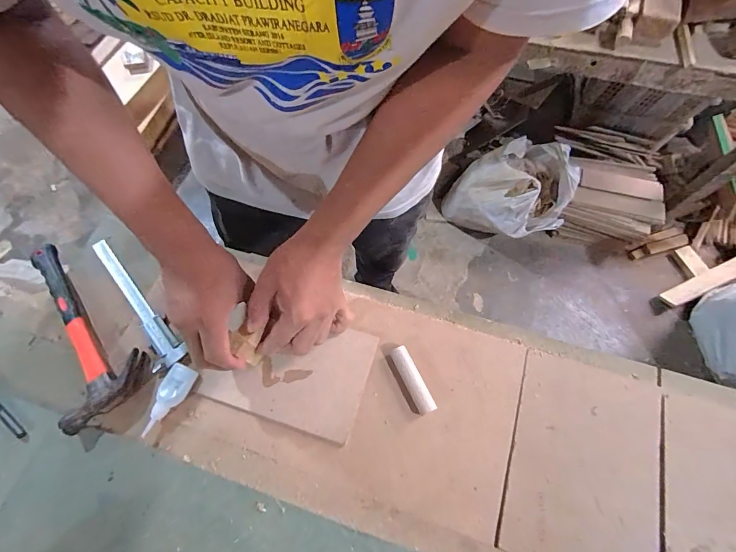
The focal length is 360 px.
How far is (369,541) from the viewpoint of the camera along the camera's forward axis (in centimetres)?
36.8

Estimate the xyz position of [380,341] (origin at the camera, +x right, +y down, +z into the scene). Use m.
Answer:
(0.015, 0.080, 0.447)

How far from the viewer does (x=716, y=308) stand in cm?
110.8

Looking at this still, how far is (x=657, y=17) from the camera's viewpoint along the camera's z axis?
31.70 inches

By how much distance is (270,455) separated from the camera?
0.405 meters

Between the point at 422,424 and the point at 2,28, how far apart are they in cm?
51.9

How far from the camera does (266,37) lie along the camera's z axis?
22.7 centimetres

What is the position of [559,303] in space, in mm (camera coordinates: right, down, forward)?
(669, 95, 1259)

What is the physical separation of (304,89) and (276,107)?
45mm

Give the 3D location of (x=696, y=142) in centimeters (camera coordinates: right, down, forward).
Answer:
(118.3, -47.8, 128.8)

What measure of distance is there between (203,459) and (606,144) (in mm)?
1417

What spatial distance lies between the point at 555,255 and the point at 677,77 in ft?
2.015

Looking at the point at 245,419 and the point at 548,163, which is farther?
the point at 548,163

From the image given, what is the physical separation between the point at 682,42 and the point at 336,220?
1.018 m

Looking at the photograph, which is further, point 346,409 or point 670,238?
point 670,238

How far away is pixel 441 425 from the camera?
15.91 inches

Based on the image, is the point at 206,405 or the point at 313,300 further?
the point at 206,405

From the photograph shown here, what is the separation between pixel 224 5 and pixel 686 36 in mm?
1120

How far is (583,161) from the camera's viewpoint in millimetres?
1190

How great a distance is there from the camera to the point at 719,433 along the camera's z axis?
0.386m

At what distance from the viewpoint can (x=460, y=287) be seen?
1.309 m

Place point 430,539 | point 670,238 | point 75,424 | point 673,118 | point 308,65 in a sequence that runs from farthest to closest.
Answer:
1. point 670,238
2. point 673,118
3. point 75,424
4. point 430,539
5. point 308,65

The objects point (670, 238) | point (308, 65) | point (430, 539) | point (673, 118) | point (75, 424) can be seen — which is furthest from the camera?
point (670, 238)
